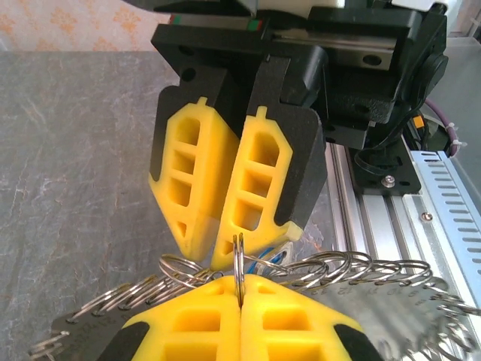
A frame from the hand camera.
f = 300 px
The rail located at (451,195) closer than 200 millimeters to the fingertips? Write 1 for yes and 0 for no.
0
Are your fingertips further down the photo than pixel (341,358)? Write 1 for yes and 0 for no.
0
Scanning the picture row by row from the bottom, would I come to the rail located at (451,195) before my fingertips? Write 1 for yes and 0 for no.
0
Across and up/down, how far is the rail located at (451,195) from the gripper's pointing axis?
227 millimeters to the right; 80 millimeters down
